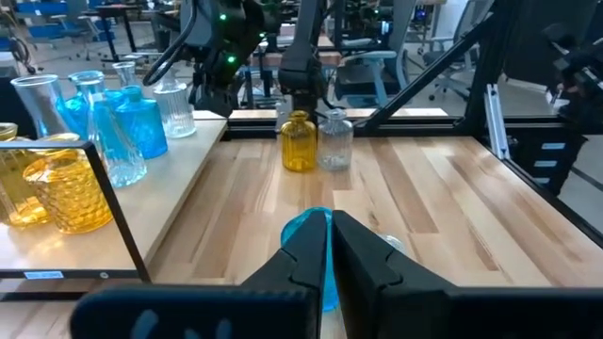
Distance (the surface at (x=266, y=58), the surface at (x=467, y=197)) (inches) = 53
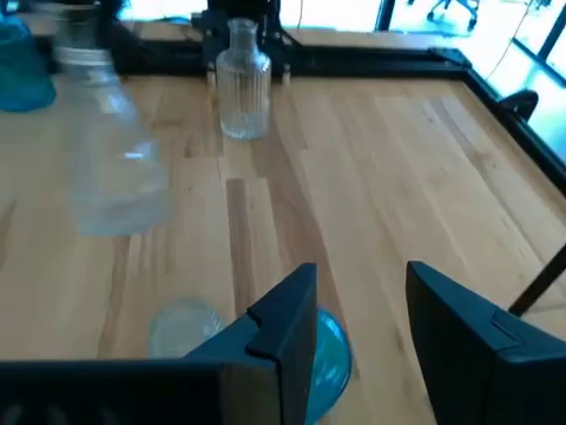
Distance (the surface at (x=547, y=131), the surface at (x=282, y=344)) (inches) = 105
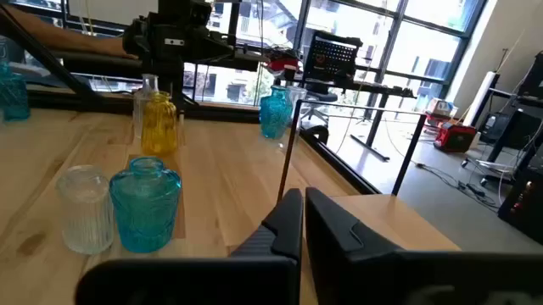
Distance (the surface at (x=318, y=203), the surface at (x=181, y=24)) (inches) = 23
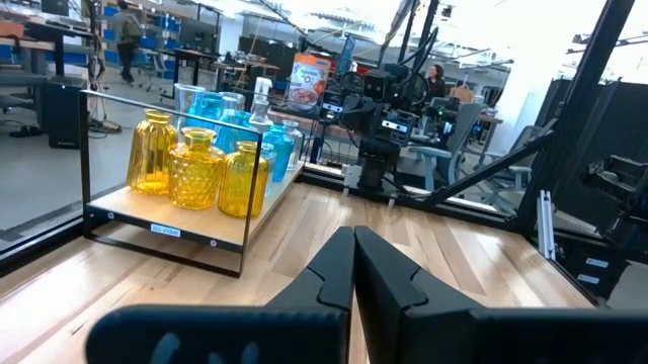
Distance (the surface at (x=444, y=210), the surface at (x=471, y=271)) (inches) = 10
